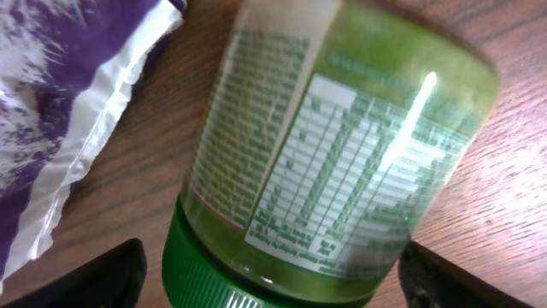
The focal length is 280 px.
| the bottle lateral offset from jaws (mm; count right as positive) | +15 |
| the bottle z distance from camera (mm) | 49 |
